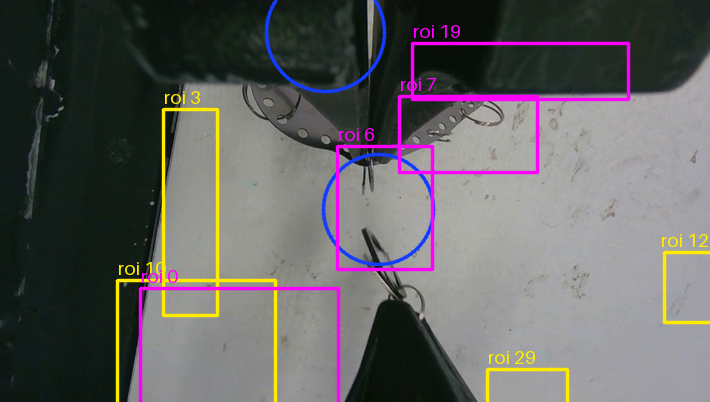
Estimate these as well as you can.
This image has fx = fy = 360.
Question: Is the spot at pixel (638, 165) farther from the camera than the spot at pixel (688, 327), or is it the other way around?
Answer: spot at pixel (688, 327)

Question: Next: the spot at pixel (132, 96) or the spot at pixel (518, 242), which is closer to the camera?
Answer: spot at pixel (132, 96)

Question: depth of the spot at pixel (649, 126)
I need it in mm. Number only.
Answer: 302

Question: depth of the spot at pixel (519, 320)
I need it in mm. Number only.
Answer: 324

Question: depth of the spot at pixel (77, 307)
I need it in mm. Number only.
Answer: 227

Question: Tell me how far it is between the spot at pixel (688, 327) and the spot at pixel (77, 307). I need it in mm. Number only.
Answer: 565

